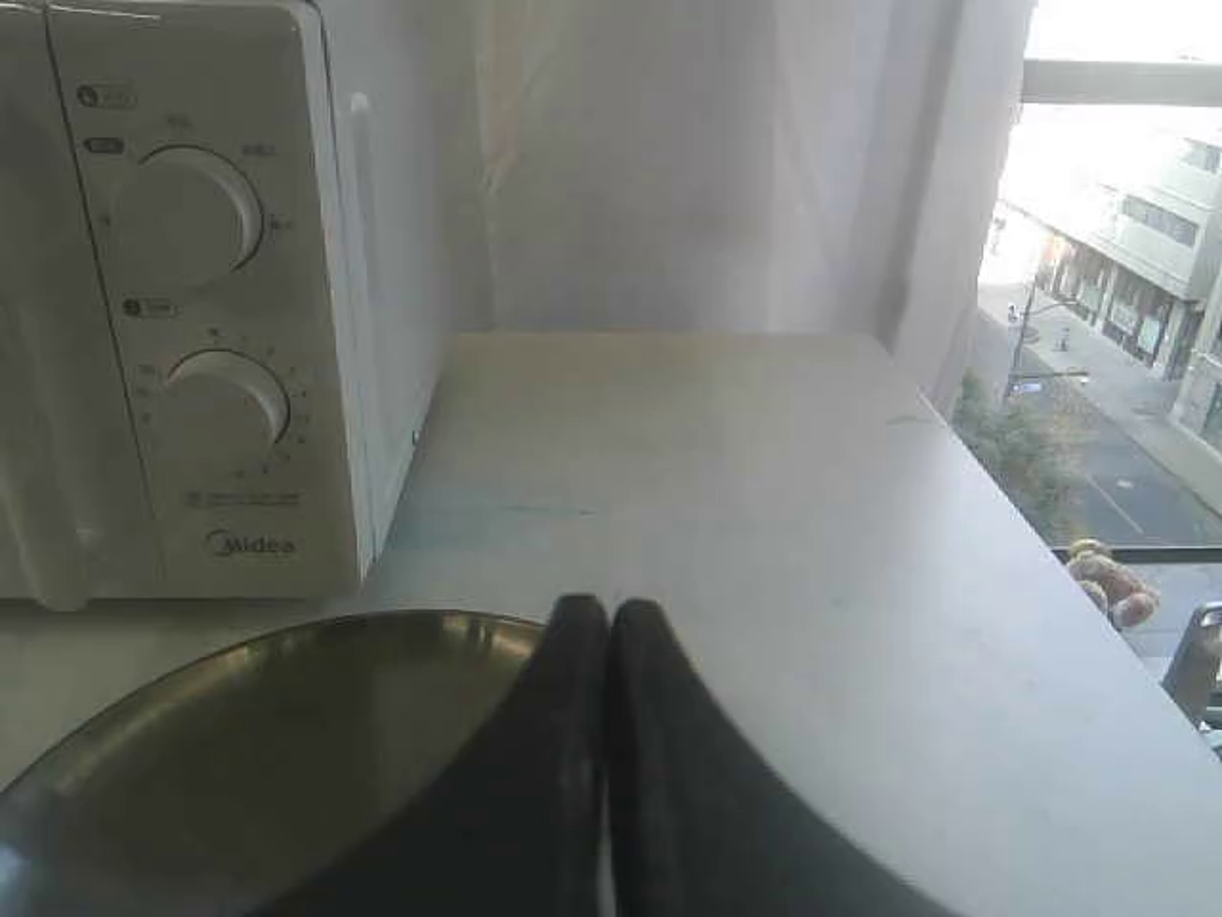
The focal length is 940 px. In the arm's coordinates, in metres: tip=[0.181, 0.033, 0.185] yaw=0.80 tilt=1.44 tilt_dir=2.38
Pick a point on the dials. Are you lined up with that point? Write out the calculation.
Dials: pixel (184, 214)
Going straight down, the gripper lands: below the picture
Offset right in the picture ~ -0.146 m
Offset up in the picture ~ 0.233 m
Picture right, in the arm's axes = (cos(yaw), sin(yaw)) = (cos(0.80), sin(0.80)) = (0.697, 0.717)
Picture up, in the arm's axes = (-sin(yaw), cos(yaw)) = (-0.717, 0.697)
Move = offset right * picture right + offset up * picture up = -0.146 * (0.697, 0.717) + 0.233 * (-0.717, 0.697) = (-0.269, 0.058) m
Goal = tip + move = (0.181, 0.033) + (-0.269, 0.058) = (-0.088, 0.091) m
Distance to move = sqrt((-0.269)**2 + 0.058**2) = 0.275 m
Lined up (within 0.02 m)? 0.275 >= 0.02, so no
